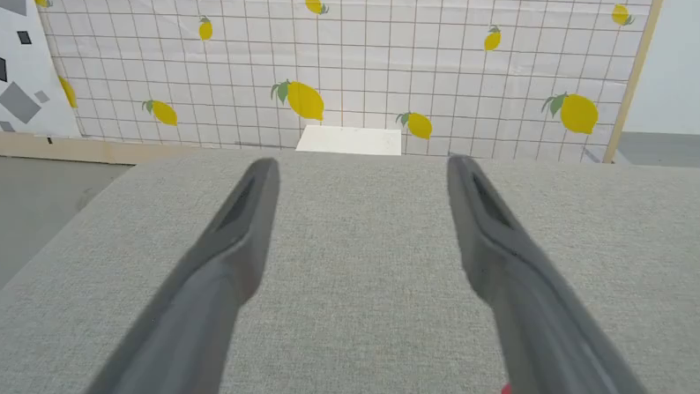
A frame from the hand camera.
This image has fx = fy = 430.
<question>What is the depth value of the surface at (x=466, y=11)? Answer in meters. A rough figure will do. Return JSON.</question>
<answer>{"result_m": 0.80}</answer>
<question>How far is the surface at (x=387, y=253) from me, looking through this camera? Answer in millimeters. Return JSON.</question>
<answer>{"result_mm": 323}</answer>
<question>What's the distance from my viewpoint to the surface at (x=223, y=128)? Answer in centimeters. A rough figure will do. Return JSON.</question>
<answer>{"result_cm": 101}</answer>
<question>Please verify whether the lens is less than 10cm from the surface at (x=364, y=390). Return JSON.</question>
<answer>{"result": false}</answer>
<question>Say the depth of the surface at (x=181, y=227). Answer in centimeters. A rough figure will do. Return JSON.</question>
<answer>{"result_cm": 36}</answer>
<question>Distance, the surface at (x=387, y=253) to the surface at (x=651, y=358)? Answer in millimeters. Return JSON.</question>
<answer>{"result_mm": 168}</answer>
